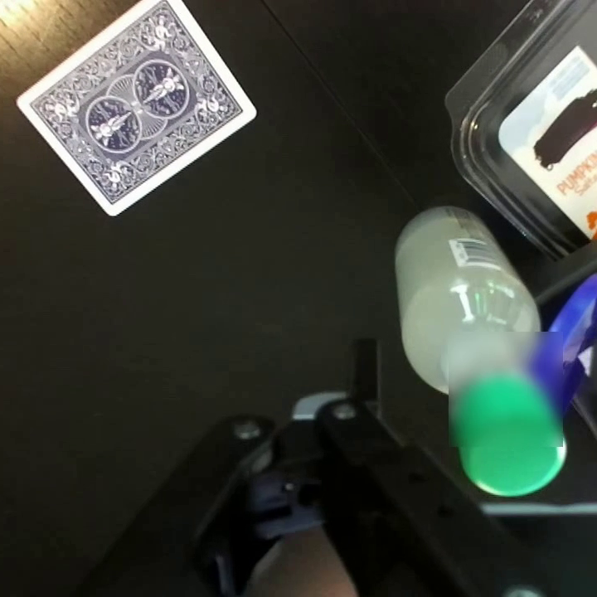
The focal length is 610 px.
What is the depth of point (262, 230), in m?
0.297
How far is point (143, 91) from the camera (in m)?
0.272
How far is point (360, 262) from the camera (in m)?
0.302
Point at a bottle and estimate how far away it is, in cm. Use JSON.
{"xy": [468, 308], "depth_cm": 17.9}
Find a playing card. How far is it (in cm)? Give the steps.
Position in the image: (140, 102)
Edge pixels: (63, 160), (213, 47)
Apparent size = sqrt((213 - 63)**2 + (160 - 47)**2) = 188 px
Physical size ~ 8.9 cm
Depth = focal length * physical size / apparent size = 610 * 8.9 / 188 = 28.9 cm
